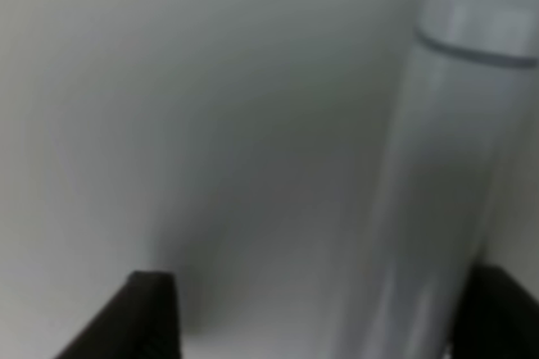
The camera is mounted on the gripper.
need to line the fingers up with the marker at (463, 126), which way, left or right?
right
